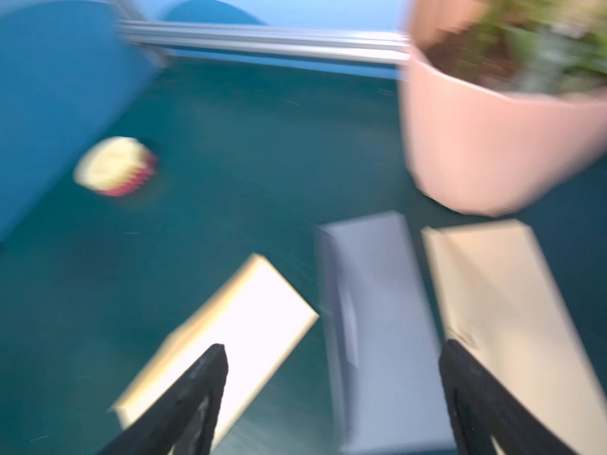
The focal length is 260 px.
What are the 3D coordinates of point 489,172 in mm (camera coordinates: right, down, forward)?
(170, -47, 216)

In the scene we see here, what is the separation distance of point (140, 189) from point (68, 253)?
13.8 cm

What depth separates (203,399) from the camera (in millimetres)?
88

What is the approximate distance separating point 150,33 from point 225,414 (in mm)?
694

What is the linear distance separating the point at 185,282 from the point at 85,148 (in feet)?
1.39

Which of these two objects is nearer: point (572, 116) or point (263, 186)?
point (572, 116)

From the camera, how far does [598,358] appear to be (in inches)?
8.67

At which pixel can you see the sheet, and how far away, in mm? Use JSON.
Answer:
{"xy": [237, 335], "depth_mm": 318}

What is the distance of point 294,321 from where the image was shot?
1.009 feet

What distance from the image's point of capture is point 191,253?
1.261 feet

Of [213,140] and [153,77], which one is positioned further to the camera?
[153,77]

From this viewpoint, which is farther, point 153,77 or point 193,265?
point 153,77

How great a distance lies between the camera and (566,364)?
22.5 cm

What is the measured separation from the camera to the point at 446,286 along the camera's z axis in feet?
0.90

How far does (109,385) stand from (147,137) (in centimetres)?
40.6

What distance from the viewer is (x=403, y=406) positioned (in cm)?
24.7

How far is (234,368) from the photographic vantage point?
30.3 centimetres

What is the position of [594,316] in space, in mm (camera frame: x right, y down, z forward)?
(289, 83, 233)
